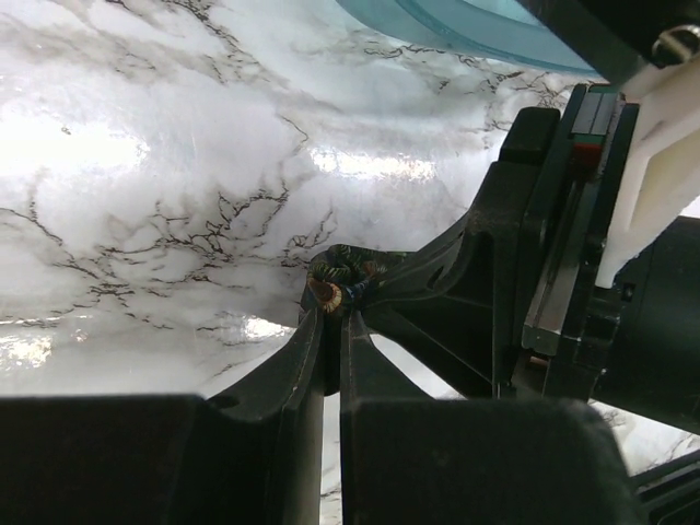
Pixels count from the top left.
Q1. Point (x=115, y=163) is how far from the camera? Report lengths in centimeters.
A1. Along the camera's viewing axis, point (x=115, y=163) is 16.1 centimeters out.

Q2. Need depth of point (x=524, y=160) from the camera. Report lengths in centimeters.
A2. The scene depth at point (x=524, y=160) is 10.7 centimeters.

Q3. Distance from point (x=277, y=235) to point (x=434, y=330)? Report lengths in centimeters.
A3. Measured in 3D, the distance from point (x=434, y=330) to point (x=277, y=235) is 8.3 centimeters.

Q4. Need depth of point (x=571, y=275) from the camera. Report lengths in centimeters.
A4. The scene depth at point (x=571, y=275) is 8.6 centimeters.

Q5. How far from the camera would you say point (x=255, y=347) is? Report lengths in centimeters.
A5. Point (x=255, y=347) is at a depth of 19.8 centimeters.

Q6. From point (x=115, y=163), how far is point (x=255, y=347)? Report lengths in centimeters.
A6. As the crow flies, point (x=115, y=163) to point (x=255, y=347) is 9.6 centimeters.

